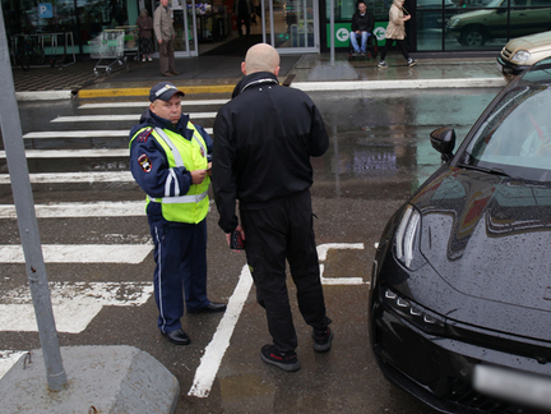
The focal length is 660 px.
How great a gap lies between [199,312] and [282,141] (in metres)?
1.73

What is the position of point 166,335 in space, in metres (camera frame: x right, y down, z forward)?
(-0.74, 0.87, 4.62)

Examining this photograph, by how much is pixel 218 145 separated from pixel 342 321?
170 cm

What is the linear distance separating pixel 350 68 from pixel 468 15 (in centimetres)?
486

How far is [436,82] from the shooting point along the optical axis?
14518 mm

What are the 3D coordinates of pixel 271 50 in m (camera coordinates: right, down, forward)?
(-0.03, -0.93, 3.92)

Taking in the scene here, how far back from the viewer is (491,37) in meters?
18.4

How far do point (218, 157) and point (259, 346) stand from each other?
141cm

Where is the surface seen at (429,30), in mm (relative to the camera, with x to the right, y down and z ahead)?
(4449, -5111, 18746)

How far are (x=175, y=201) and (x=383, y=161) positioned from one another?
5084 mm

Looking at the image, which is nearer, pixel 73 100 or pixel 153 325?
pixel 153 325

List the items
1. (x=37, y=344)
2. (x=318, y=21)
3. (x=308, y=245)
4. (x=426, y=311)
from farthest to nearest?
(x=318, y=21)
(x=37, y=344)
(x=308, y=245)
(x=426, y=311)

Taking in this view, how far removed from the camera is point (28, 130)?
12201 mm

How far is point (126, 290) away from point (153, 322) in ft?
2.25

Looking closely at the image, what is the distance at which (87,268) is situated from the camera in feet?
19.7

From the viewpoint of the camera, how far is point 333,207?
7197mm

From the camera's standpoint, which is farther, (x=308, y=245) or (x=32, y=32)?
(x=32, y=32)

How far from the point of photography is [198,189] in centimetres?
431

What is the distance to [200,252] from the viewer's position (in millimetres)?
4704

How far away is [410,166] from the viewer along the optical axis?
858 cm

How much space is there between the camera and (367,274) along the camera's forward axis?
18.0 ft

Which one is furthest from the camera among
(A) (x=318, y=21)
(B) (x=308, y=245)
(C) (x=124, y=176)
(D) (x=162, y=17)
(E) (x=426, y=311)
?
(A) (x=318, y=21)

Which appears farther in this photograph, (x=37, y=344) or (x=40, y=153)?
(x=40, y=153)
